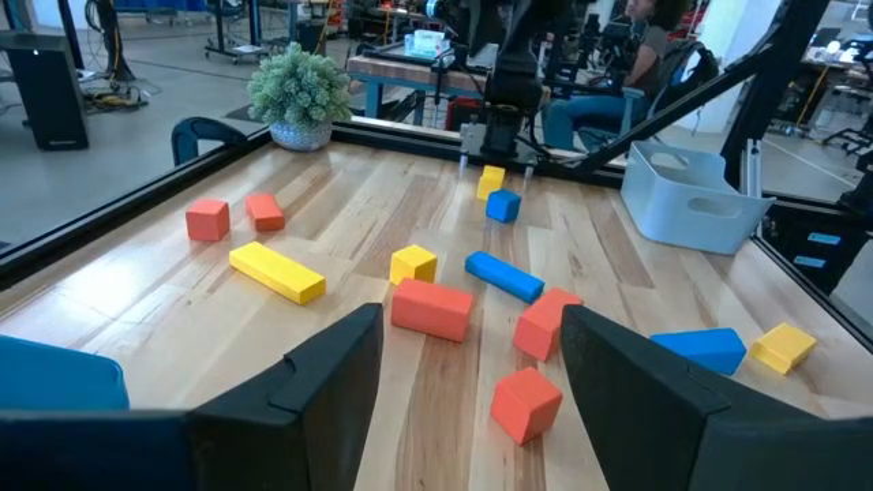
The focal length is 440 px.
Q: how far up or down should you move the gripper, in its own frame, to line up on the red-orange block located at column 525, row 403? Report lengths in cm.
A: down 12.3 cm
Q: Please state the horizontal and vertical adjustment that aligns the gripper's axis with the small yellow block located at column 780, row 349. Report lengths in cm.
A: right 28.0 cm; down 15.2 cm
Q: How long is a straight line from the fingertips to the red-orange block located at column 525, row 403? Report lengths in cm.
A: roughly 17.8 cm
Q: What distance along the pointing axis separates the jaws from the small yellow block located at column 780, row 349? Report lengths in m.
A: roughly 0.225 m
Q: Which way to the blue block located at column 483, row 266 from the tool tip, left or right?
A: right
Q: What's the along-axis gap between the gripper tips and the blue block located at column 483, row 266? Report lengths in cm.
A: roughly 30.4 cm
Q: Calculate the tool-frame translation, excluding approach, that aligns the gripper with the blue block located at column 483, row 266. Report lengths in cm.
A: right 3.2 cm; down 10.8 cm
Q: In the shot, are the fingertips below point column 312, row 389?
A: no
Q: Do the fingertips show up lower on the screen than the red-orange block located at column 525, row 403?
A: no
